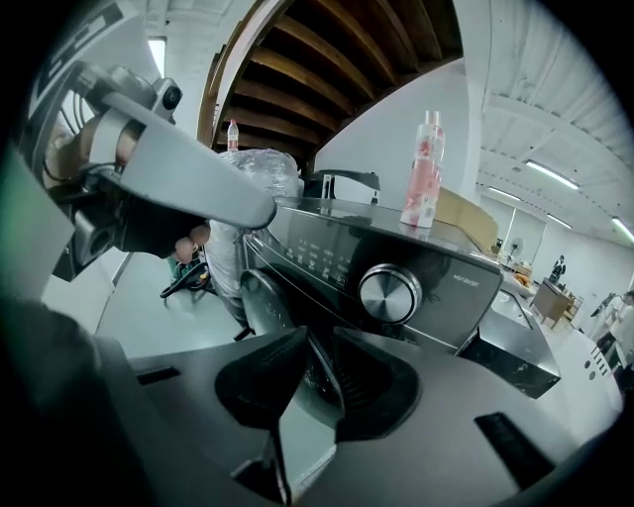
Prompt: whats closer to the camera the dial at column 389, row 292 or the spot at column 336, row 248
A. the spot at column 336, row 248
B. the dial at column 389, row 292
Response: B. the dial at column 389, row 292

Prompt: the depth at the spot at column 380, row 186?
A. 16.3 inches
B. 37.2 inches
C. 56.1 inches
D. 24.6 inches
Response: C. 56.1 inches

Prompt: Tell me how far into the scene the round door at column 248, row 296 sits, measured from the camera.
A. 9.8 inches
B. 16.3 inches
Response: B. 16.3 inches

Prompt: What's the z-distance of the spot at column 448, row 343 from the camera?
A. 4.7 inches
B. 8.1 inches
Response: A. 4.7 inches

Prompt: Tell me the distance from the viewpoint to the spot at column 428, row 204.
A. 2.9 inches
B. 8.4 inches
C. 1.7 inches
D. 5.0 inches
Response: B. 8.4 inches

